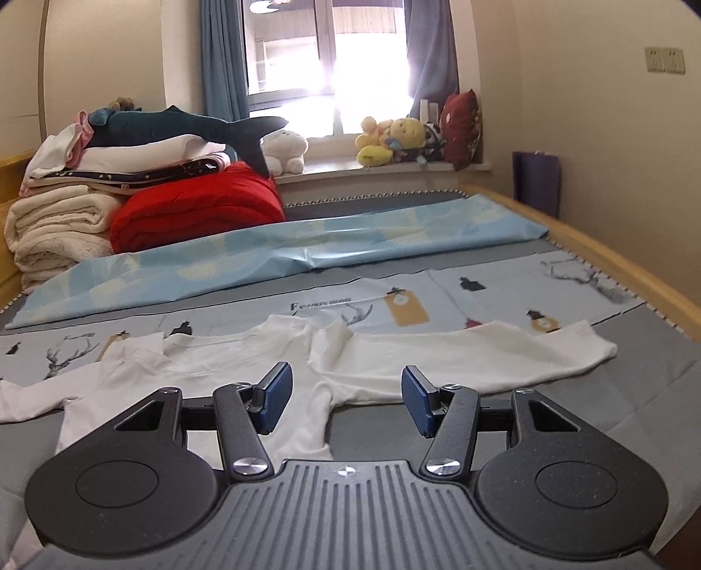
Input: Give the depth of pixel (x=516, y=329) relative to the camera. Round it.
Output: 0.5 m
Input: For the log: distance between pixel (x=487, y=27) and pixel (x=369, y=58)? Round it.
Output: 1.0 m
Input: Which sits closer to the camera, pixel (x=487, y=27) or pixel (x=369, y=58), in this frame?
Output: pixel (x=487, y=27)
